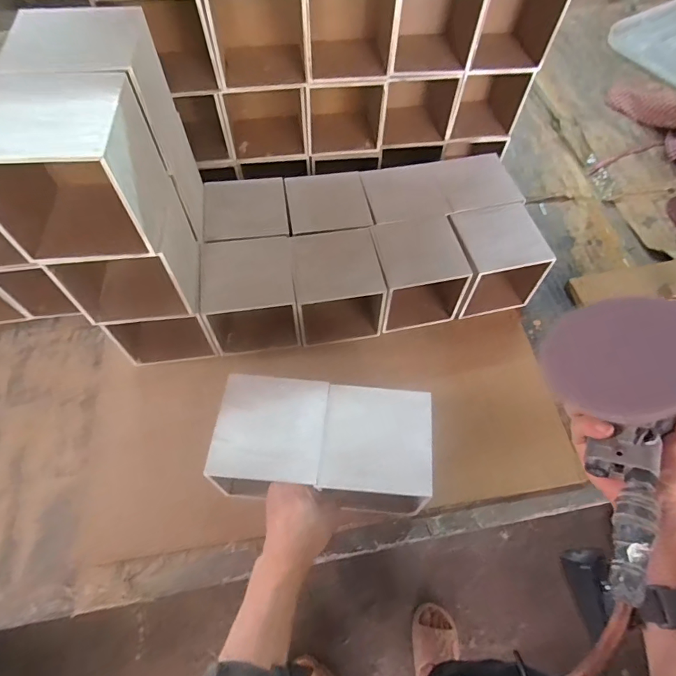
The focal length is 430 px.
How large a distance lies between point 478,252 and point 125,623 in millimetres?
1225

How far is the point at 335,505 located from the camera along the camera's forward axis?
449mm

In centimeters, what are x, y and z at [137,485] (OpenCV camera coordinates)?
(-24.4, 17.9, 54.6)

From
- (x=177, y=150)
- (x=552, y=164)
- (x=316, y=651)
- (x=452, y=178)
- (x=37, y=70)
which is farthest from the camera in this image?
(x=316, y=651)

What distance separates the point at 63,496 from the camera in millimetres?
537

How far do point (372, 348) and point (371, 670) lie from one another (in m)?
0.904

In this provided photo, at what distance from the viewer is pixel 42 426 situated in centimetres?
58.3

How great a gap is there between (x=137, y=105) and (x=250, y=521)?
45.1 centimetres

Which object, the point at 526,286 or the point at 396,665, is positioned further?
the point at 396,665

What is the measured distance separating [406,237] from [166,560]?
488 mm

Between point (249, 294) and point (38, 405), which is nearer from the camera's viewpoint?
point (249, 294)

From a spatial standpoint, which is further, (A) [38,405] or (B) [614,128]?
(B) [614,128]

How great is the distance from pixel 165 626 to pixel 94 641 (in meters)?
0.158

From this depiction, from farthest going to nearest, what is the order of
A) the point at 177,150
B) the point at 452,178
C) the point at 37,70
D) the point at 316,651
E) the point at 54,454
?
the point at 316,651 → the point at 452,178 → the point at 54,454 → the point at 177,150 → the point at 37,70

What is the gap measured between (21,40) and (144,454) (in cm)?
44.8

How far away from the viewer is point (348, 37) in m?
0.623

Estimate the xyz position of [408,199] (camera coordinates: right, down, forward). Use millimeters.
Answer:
(102, -198, 612)

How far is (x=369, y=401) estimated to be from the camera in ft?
1.525

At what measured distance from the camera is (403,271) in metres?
0.559

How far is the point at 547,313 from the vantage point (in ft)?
2.188

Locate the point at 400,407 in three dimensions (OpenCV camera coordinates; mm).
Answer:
(67, 73, 456)

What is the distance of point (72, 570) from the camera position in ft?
1.634

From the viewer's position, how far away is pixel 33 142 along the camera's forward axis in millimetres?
325
